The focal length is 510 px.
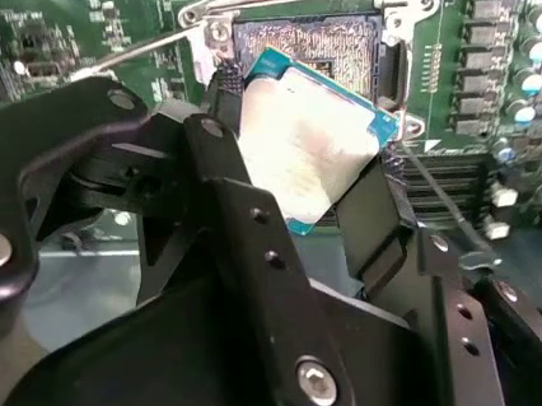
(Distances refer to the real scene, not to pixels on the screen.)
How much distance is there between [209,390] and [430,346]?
1.57 inches

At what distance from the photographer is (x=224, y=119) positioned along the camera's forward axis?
0.392ft

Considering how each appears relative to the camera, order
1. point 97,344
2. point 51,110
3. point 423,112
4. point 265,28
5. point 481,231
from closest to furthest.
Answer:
point 97,344, point 51,110, point 265,28, point 423,112, point 481,231

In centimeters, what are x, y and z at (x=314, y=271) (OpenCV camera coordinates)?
(2.2, 3.4, 25.2)

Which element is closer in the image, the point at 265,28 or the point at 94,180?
the point at 94,180

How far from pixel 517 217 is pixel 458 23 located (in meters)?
0.111

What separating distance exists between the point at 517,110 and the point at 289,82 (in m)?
0.128

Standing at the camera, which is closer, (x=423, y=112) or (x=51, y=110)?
(x=51, y=110)

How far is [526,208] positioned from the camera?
0.255 meters

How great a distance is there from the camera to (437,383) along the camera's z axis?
7.7cm

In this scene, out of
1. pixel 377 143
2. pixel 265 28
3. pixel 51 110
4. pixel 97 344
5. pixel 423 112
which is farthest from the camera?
pixel 423 112

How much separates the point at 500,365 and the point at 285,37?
0.142 metres

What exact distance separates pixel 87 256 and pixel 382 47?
184mm

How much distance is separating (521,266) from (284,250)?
0.202 metres

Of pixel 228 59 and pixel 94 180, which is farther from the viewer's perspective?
pixel 228 59

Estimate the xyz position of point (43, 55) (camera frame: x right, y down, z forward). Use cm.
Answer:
(-9.4, -6.1, 20.4)

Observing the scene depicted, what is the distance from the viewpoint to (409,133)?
0.228 m

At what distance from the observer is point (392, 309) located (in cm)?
10.9

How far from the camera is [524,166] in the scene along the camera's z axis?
0.240m

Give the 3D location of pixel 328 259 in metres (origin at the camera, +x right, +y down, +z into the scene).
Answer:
(0.029, 0.028, 0.259)

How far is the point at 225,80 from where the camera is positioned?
0.131 m

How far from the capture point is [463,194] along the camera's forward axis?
0.246 metres

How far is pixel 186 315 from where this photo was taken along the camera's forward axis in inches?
2.81
